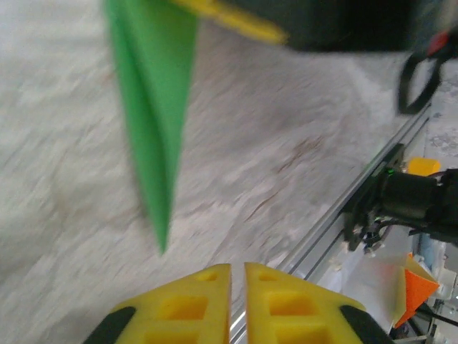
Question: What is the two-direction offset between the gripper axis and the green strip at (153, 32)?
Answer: Move 35 mm to the left and 74 mm up.

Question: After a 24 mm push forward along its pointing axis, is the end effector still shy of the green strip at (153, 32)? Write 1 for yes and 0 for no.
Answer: 1

